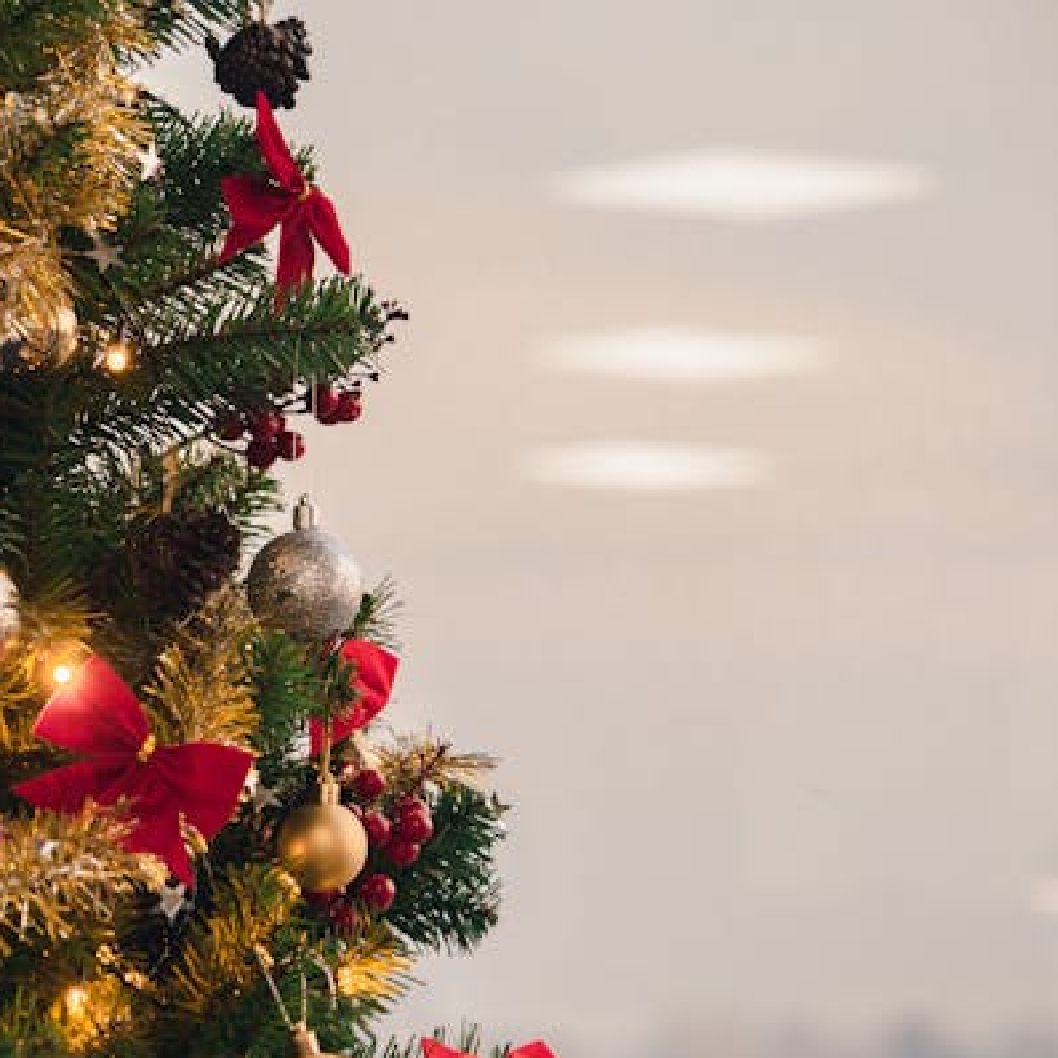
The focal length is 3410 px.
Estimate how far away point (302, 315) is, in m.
1.349
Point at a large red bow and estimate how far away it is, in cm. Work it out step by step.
Location: (134, 768)
Edges: (41, 710), (222, 824)
Apparent size = √((222 - 41)² + (824 - 710)²) = 214 px
Actual size ≈ 7.9 cm
Distance = focal length · actual size / apparent size = 3410 · 7.9 / 214 = 125.9 cm
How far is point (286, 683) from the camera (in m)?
1.345
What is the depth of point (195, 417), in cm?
137.7
